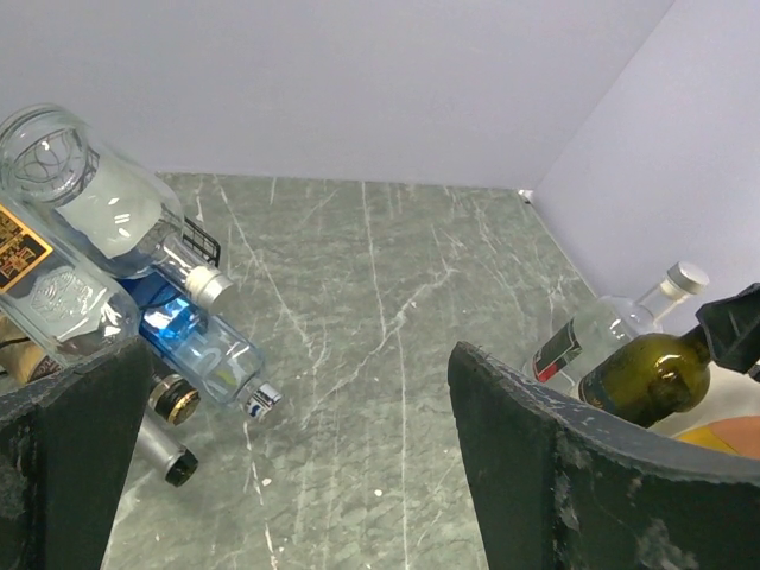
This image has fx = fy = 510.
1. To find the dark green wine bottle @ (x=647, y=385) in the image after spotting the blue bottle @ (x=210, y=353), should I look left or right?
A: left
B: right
B
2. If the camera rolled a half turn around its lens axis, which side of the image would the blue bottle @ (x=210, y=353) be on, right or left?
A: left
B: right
B
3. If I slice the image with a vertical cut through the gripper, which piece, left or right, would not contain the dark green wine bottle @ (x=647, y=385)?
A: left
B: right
A
